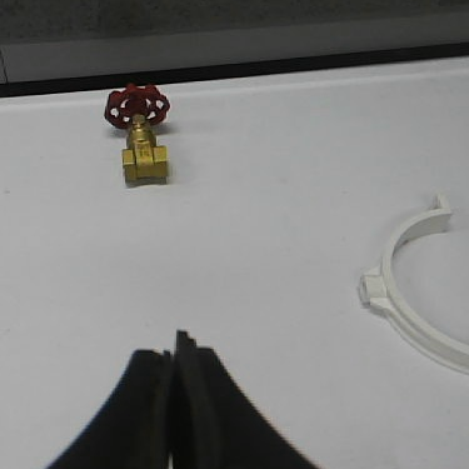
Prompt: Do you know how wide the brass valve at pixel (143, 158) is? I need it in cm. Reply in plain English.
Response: Roughly 3.2 centimetres.

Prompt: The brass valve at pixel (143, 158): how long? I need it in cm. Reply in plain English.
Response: Roughly 5.4 centimetres.

